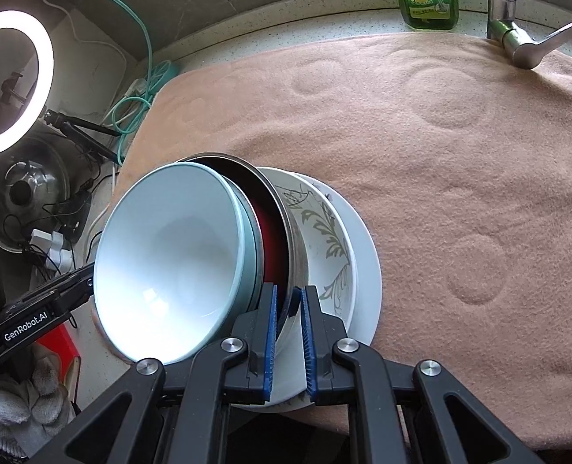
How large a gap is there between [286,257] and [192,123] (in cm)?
30.8

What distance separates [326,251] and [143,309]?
12.5cm

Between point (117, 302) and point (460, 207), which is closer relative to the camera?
point (117, 302)

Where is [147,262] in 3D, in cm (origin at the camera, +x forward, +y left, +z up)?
(15.9, 8.9, -2.0)

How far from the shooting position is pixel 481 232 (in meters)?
0.171

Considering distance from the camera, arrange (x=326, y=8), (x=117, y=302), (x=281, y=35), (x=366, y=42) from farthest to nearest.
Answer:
1. (x=281, y=35)
2. (x=326, y=8)
3. (x=366, y=42)
4. (x=117, y=302)

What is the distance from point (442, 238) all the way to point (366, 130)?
0.119 meters

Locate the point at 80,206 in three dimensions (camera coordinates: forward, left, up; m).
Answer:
(0.506, 0.483, 0.057)

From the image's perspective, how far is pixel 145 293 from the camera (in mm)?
152

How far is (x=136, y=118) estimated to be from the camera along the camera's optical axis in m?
0.482

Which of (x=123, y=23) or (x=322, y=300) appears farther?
(x=123, y=23)

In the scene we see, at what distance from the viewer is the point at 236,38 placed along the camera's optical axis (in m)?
0.453

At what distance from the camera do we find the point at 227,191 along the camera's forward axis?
126 millimetres

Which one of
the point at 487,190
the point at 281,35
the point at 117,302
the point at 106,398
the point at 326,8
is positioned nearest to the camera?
the point at 106,398

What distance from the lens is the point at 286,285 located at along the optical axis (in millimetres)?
124

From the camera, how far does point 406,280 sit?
0.613ft

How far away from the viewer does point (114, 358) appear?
0.342 m

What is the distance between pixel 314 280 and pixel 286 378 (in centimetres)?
7.1

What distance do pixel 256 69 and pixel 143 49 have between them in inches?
17.66

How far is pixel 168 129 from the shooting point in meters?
0.373

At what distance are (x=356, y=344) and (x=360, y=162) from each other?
180 mm

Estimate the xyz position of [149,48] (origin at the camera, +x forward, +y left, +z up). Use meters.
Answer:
(0.408, 0.279, 0.372)

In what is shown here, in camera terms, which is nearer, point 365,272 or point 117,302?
point 117,302
